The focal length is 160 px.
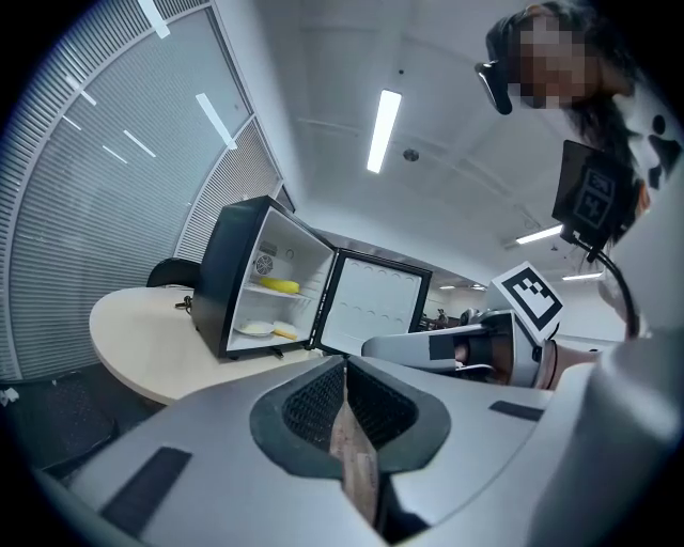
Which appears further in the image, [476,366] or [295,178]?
[295,178]

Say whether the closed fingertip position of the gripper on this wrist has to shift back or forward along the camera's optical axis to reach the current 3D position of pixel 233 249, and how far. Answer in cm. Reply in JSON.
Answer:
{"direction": "forward", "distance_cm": 29.3}

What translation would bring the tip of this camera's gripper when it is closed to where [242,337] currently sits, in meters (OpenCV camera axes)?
(-0.331, 0.148, 0.334)

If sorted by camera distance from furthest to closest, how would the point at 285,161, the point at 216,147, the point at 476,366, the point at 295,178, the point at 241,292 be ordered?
the point at 295,178, the point at 285,161, the point at 216,147, the point at 241,292, the point at 476,366

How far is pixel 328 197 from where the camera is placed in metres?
3.31

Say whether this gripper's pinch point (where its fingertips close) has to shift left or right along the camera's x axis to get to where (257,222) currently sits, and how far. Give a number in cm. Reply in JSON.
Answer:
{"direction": "left", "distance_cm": 23.7}

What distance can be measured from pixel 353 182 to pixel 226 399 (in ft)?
12.69

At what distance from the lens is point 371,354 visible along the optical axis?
10.7 cm

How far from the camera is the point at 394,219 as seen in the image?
3230 mm

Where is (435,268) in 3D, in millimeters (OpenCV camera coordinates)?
(2055, -120, 3334)

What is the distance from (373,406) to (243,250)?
42.9 centimetres

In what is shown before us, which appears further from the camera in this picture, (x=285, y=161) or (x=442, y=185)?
(x=442, y=185)

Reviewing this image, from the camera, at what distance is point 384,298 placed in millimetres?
654

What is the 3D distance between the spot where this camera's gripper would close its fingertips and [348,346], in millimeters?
548

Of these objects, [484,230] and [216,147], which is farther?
[484,230]

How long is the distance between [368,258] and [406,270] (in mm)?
172

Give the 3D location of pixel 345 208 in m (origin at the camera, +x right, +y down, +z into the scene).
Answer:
(0.040, -1.391, 3.289)

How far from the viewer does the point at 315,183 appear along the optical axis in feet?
10.90

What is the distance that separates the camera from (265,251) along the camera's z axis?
0.65 m

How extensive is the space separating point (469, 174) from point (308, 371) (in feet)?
12.07

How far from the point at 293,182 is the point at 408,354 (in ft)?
10.43

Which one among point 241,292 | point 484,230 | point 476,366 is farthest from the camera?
point 484,230

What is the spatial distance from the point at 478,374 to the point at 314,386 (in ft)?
0.41

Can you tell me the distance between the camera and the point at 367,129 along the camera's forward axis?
6.849 ft

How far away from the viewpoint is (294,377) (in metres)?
0.07

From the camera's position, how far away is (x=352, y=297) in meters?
0.67

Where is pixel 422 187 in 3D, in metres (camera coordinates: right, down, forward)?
(1.649, -1.817, 2.946)
